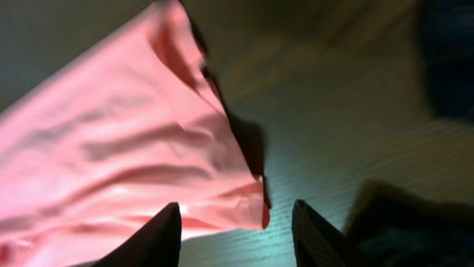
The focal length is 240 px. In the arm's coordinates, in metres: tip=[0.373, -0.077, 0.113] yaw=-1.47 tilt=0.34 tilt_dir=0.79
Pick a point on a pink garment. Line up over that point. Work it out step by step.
Pink garment: pixel (119, 147)
Where the gripper would land: (266, 148)
Offset right in the image ≈ -0.154 m
Offset up in the image ≈ -0.009 m
Image right, in the arm's axes = (cos(yaw), sin(yaw)) = (cos(-1.47), sin(-1.47)) = (0.101, -0.995)
Image up, in the arm's axes = (-sin(yaw), cos(yaw)) = (0.995, 0.101)
Move = offset right * image right + offset up * image up = -0.154 * (0.101, -0.995) + (-0.009) * (0.995, 0.101) = (-0.025, 0.152) m
Goal = tip + move = (0.373, -0.077) + (-0.025, 0.152) = (0.348, 0.075) m
Length of the move = sqrt((-0.025)^2 + 0.152^2) = 0.154 m
Lined up to begin with (within 0.02 m)? 0.154 >= 0.02, so no
